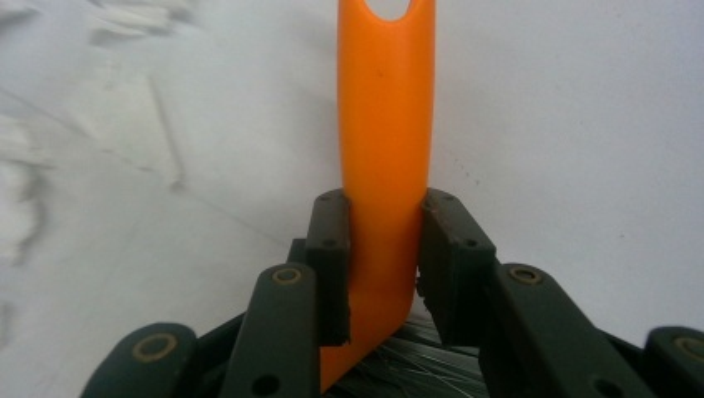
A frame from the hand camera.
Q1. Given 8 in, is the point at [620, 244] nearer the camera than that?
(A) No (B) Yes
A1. B

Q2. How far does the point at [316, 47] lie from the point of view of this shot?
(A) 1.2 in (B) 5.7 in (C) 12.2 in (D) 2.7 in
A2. B

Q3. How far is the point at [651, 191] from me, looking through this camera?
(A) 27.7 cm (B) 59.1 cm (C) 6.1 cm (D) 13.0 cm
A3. D

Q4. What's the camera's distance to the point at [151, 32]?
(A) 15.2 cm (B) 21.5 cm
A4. A

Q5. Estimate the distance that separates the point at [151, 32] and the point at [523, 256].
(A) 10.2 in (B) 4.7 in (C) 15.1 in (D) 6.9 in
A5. D

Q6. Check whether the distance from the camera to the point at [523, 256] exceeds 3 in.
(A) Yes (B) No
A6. A

